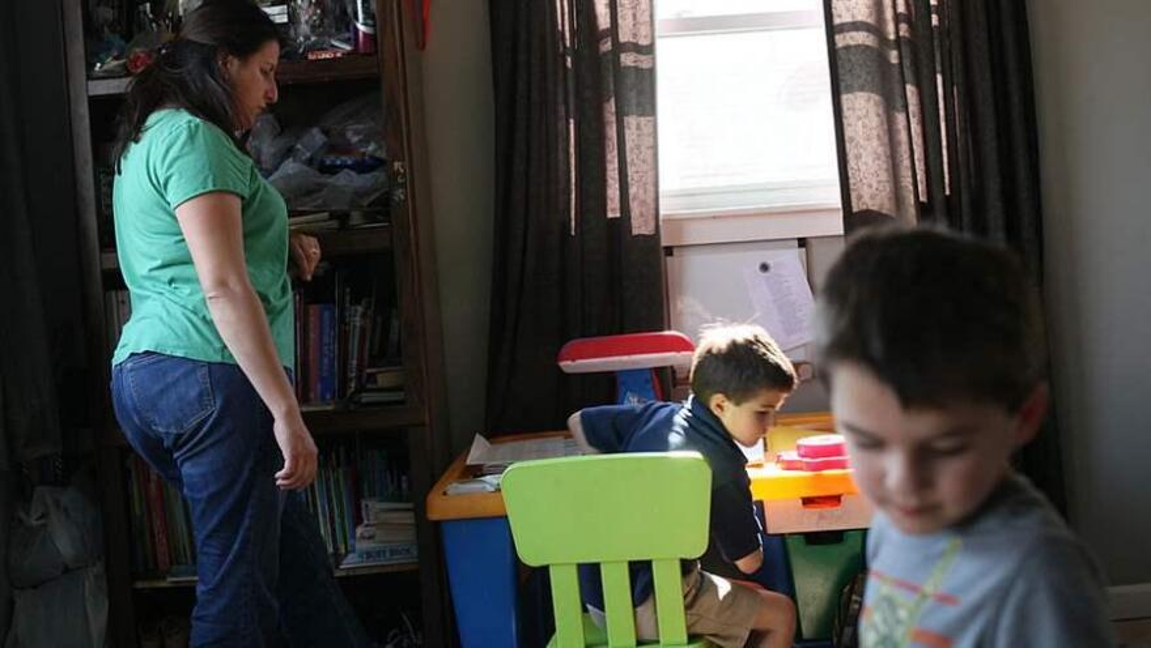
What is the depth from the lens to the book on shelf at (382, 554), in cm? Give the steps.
Edges: (342, 559), (416, 553)
Physical size parallel to the image plane ~ 14.7 cm
Size in pixels = sqrt((416 - 342)**2 + (559 - 553)**2) = 74 px
Focal length ~ 1320 px
Distance from the camera = focal length * physical size / size in pixels = 1320 * 14.7 / 74 = 262.2 cm
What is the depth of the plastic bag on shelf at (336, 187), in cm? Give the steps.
Edges: (268, 178), (389, 187)
Physical size parallel to the image plane ~ 23.6 cm
Size in pixels = sqrt((389 - 268)**2 + (187 - 178)**2) = 121 px
Distance from the camera = focal length * physical size / size in pixels = 1320 * 23.6 / 121 = 257.5 cm
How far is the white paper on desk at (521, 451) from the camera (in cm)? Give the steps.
Edges: (468, 454), (581, 454)
Physical size parallel to the image plane ~ 22.1 cm
Size in pixels = 581 - 468 = 113 px
Distance from the camera = focal length * physical size / size in pixels = 1320 * 22.1 / 113 = 258.2 cm
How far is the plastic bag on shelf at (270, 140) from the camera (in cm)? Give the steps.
Edges: (294, 132), (260, 171)
Physical size parallel to the image plane ~ 10.5 cm
Size in pixels = sqrt((294 - 260)**2 + (171 - 132)**2) = 52 px
Distance from the camera = focal length * physical size / size in pixels = 1320 * 10.5 / 52 = 266.5 cm
